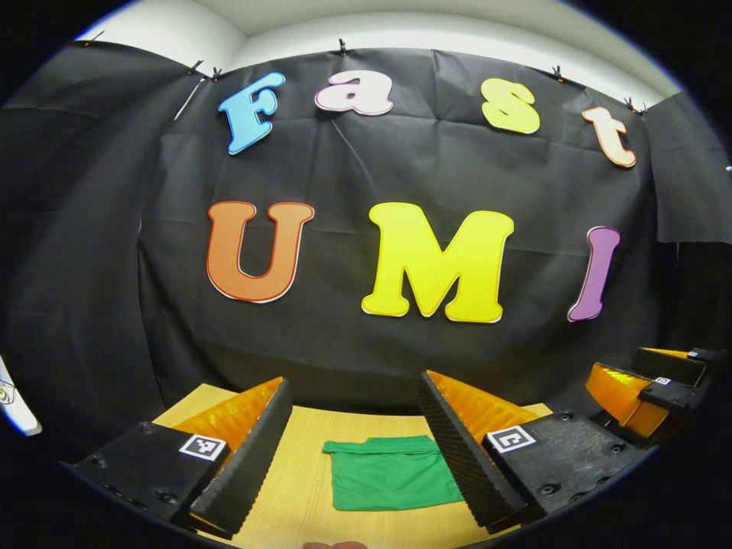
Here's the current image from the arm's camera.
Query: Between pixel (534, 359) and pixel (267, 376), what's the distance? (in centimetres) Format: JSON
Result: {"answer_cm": 77.0}
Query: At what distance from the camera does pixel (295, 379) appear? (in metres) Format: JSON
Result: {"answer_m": 0.552}
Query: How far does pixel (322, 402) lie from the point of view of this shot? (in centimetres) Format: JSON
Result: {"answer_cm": 56.4}
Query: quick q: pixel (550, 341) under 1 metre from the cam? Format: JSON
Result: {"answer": true}
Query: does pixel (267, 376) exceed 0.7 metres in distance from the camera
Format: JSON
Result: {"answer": false}
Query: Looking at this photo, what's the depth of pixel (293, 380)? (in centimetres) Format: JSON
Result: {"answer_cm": 55.1}
